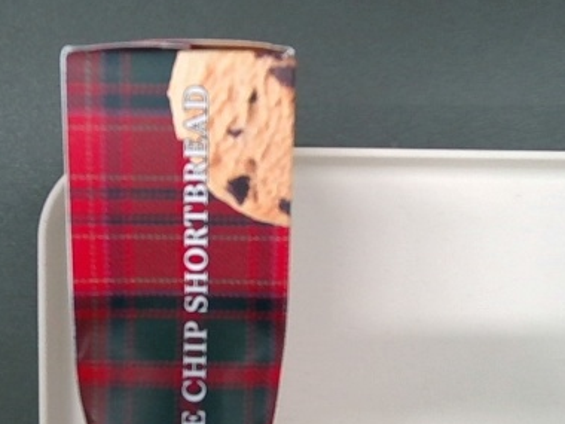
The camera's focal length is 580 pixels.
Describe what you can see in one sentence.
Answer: A red and green tartan box of chip shortbread, with a cookie pictured on it, stands in front of or over a white tray on a dark surface.
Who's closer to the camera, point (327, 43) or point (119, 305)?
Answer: point (119, 305)
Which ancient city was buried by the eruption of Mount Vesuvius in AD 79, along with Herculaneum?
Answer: Pompeii
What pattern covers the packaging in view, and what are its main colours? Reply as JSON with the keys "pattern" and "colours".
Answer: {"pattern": "tartan", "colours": ["red", "dark green"]}
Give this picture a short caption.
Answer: Tartan shortbread box and white tray
